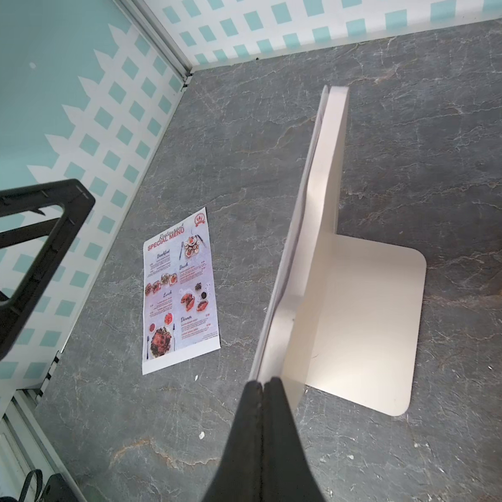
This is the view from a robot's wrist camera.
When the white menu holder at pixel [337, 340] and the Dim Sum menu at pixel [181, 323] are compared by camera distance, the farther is the Dim Sum menu.
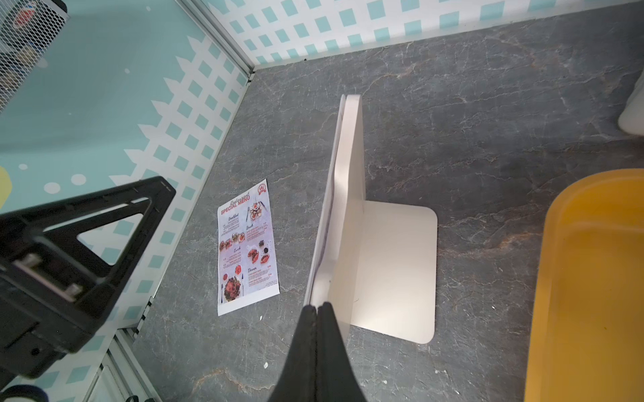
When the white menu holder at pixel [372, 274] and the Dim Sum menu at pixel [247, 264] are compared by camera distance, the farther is the Dim Sum menu.
